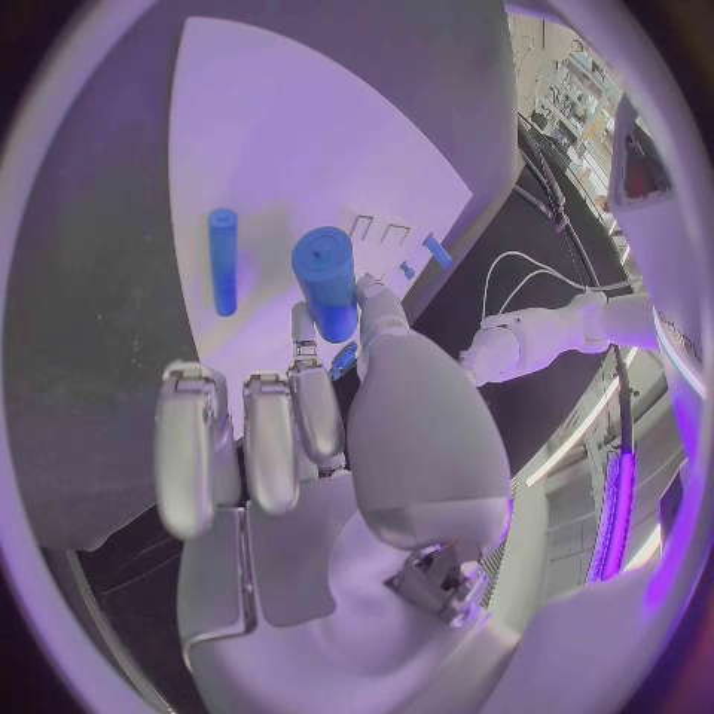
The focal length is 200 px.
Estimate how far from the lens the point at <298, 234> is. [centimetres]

12.3 cm

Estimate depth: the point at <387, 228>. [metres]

0.158 m

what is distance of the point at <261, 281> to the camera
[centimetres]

12.9 cm

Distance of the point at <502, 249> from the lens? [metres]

0.531 m

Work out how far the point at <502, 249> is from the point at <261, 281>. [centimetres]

74.7 cm

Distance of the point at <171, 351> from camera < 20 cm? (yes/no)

yes

